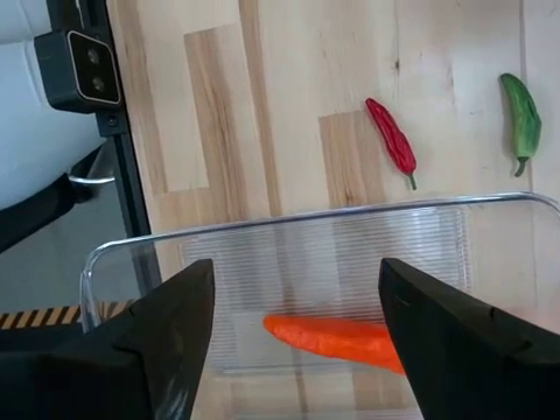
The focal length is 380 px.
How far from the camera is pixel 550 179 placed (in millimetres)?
253

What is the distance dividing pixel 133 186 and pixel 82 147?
12.49 inches

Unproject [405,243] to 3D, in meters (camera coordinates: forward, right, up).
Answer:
(0.272, 0.088, -0.024)

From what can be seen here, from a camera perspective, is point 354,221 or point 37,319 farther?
point 37,319

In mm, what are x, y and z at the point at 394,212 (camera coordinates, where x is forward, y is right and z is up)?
(270, 80, -2)

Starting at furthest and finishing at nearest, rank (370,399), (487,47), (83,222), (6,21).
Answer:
(83,222) > (6,21) > (370,399) > (487,47)

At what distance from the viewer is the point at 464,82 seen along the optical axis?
0.251 meters

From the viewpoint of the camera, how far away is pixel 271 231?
0.284 metres

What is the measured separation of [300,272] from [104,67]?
203 mm

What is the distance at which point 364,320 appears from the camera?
0.285 metres

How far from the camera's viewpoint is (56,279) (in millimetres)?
1175

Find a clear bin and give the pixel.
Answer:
[468, 235]

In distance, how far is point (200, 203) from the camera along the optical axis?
0.288 m

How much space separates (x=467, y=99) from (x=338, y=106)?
0.270ft

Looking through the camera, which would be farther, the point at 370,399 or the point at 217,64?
the point at 370,399

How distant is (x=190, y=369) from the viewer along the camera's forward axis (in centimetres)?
8.1

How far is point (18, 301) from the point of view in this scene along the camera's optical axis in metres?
1.212

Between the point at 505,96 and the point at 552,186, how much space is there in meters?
0.066
